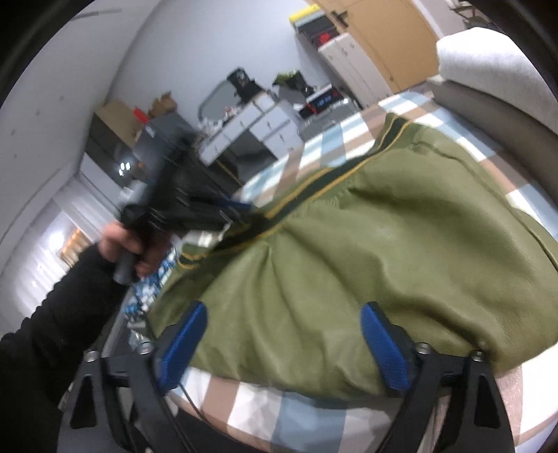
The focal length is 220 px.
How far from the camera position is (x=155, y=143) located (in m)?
1.81

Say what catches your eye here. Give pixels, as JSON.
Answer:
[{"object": "plaid-covered bed", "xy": [265, 407]}]

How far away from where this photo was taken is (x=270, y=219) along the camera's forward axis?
0.904 ft

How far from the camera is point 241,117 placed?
157.9 centimetres

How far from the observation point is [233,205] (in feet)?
0.79

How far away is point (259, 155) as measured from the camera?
207.3 centimetres

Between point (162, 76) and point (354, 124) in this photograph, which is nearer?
point (354, 124)

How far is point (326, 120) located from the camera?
4.224 feet

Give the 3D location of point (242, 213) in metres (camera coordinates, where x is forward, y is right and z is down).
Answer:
(0.254, -0.048, -0.031)

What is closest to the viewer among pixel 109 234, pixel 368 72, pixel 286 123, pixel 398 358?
pixel 398 358

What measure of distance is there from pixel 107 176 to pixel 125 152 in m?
0.64

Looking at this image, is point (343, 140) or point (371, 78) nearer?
point (343, 140)

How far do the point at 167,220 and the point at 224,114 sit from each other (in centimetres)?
219.0

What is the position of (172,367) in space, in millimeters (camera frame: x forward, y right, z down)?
(69, -46, 53)

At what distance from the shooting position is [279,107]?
149.2 cm

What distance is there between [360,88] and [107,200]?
3481 millimetres

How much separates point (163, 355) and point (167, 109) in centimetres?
260.8

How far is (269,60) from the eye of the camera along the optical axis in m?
1.51
